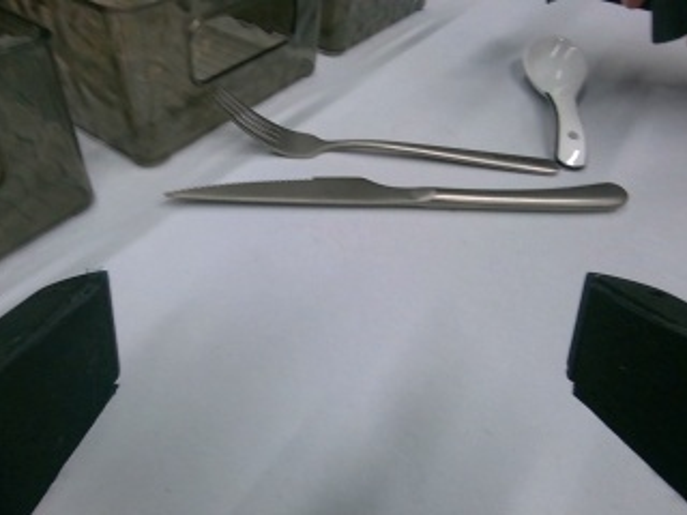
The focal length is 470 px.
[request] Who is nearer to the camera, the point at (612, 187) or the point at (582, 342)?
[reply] point at (582, 342)
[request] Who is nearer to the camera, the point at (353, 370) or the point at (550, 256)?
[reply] point at (353, 370)
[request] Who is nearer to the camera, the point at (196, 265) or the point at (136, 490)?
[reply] point at (136, 490)
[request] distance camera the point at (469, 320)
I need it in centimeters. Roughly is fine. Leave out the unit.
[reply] 20
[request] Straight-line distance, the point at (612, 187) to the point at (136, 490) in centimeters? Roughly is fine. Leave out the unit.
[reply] 26
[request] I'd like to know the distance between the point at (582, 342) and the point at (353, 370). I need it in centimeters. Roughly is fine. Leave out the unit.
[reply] 10
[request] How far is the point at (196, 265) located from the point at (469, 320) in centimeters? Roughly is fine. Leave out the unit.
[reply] 12
